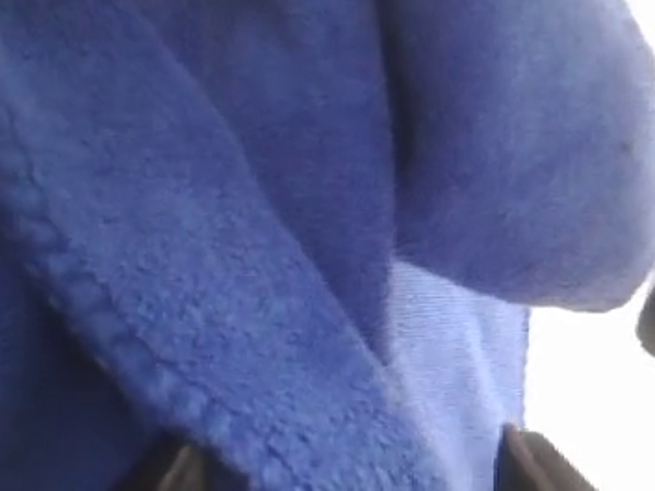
* **the stitched hem at (305, 488) depth (from camera):** 4.6 inches
* **the surface at (269, 52) depth (from camera):** 5.8 inches
* **the surface at (364, 273) depth (from camera):** 6.0 inches
* **the surface at (637, 419) depth (from camera):** 13.3 inches
* **the surface at (186, 423) depth (from camera):** 4.5 inches
